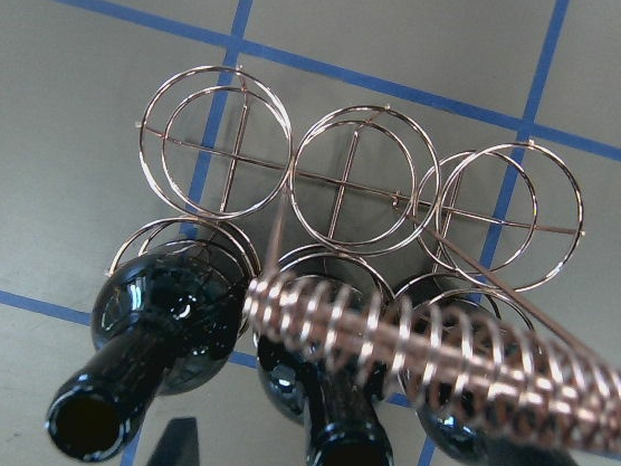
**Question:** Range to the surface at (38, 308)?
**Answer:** approximately 41.0 cm

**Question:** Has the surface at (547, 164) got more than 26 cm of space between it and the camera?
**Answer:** yes

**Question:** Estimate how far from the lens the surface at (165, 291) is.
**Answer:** approximately 24.3 cm

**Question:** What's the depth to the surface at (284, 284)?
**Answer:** approximately 10.5 cm

